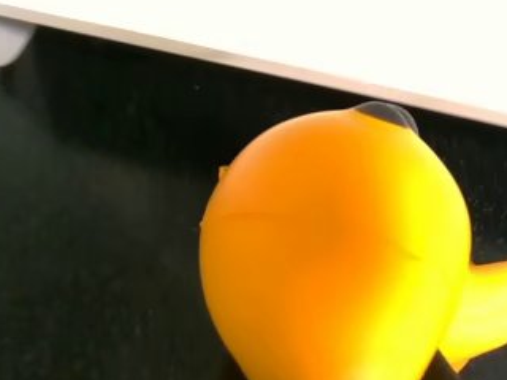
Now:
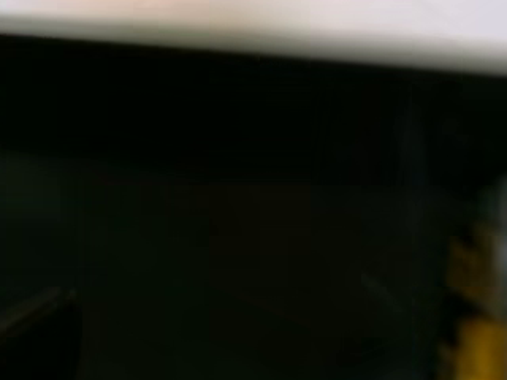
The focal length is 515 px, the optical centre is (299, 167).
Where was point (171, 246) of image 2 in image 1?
hidden
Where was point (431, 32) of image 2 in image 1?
out of view
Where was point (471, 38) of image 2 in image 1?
out of view
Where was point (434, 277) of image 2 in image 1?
out of view
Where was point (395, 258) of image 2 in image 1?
out of view
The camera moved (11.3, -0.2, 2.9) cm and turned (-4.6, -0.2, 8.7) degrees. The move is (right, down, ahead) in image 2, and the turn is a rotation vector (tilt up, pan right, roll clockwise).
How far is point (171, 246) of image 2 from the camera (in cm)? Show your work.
In image 1: hidden, so can't triangulate
Depth by eye ≈ 25.1 cm
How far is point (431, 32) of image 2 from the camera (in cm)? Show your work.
In image 1: out of view, so can't triangulate
Depth by eye ≈ 16.8 cm
